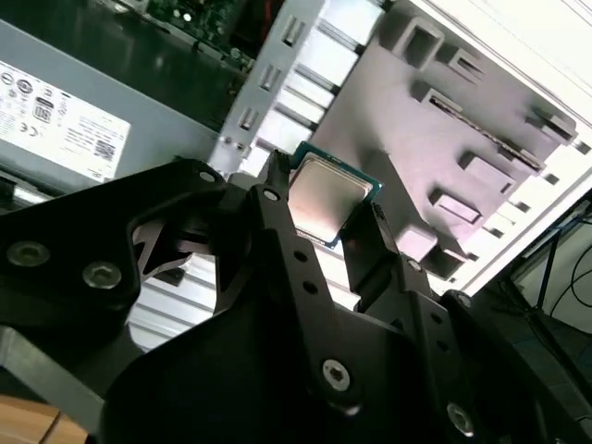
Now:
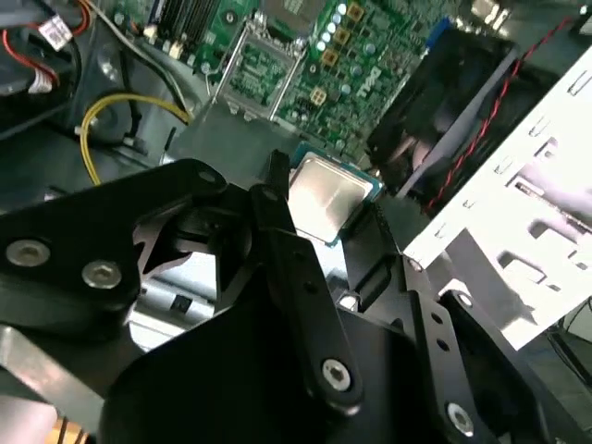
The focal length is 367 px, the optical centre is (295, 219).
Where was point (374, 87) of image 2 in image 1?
out of view
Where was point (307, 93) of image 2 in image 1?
out of view
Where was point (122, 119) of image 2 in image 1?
out of view
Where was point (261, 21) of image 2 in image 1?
out of view
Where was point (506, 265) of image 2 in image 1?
[436, 200]
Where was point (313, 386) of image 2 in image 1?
on the gripper
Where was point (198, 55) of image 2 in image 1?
out of view
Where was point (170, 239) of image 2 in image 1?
on the gripper
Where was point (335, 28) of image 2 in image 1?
out of view
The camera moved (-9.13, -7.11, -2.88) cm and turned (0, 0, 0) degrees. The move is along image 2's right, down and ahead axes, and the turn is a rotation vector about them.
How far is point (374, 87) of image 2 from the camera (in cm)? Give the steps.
Same point in image 1: out of view, so can't triangulate
Depth by eye: about 30.9 cm
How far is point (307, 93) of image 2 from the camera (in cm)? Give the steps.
Same point in image 1: out of view, so can't triangulate
Depth by eye: about 31.2 cm
